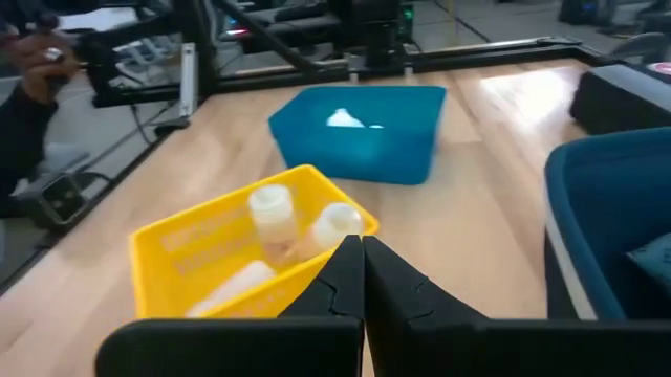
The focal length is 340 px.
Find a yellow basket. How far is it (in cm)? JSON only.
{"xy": [190, 251], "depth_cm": 27.8}
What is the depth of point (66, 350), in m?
0.246
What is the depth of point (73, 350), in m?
0.245
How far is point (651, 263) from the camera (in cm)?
17.6
